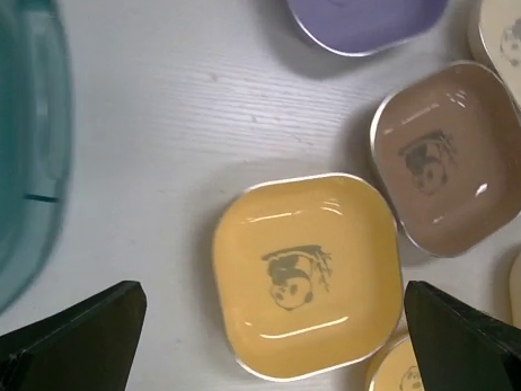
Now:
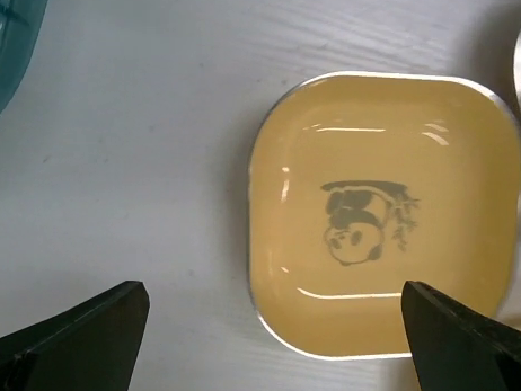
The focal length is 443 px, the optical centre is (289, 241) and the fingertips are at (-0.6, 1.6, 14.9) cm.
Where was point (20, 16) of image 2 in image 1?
[58, 198]
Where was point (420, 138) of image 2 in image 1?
[321, 212]
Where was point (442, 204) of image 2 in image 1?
[347, 253]
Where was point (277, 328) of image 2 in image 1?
[252, 365]
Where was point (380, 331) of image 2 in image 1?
[325, 353]
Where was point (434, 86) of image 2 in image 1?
[325, 180]
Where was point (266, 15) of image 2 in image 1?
[202, 149]
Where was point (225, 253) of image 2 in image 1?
[203, 320]
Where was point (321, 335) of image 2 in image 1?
[283, 364]
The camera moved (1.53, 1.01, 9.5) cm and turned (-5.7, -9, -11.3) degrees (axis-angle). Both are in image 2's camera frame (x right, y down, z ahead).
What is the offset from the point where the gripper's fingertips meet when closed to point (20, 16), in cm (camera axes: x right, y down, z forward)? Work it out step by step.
Same point in image 1: (58, 198)
Lens distortion: small
With the camera's turn undone = (58, 198) rotated by (5.7, 9, 11.3) degrees = (153, 121)
Disparity in x = 153 − 20 = 133 px
Pixels from centre = 153 − 289 = -136 px
Depth = (focal length × move right − pixels from centre × move ahead) / disparity = (443 × 1.53 − (-136) × 9.5) / 133 = (677.79 − (-1292)) / 133 = 1969.79 / 133 = 14.8 cm
Right of the camera ≈ -9.1 cm
Down from the camera ≈ -7.7 cm
From the fingertips = (right, down, depth) − fingertips = (-9.1, -7.7, 14.8) − (-0.6, 1.6, 14.9) = (-8.5, -9.3, -0.1) cm
Between the fingers? no
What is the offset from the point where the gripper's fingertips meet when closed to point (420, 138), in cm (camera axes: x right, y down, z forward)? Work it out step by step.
Same point in image 1: (321, 212)
Lens distortion: small
With the camera's turn undone = (321, 212) rotated by (5.7, 9, 11.3) degrees = (402, 180)
Disparity in y = 180 − 138 = 42 px
Pixels from centre = 180 − 241 = -61 px
Depth = (focal length × move down − pixels from centre × move ahead) / disparity = (443 × 1.01 − (-61) × 9.5) / 42 = (447.43 − (-579.5)) / 42 = 1026.93 / 42 = 24.5 cm
Right of the camera = (x − centre x) × depth / focal length = (420 − 289) × 24.5 / 443 = 7.2 cm
Down from the camera = (y − centre y) × depth / focal length = (138 − 241) × 24.5 / 443 = -5.7 cm
From the fingertips = (right, down, depth) − fingertips = (7.2, -5.7, 24.5) − (-0.6, 1.6, 14.9) = (7.8, -7.3, 9.6) cm
Between the fingers? no
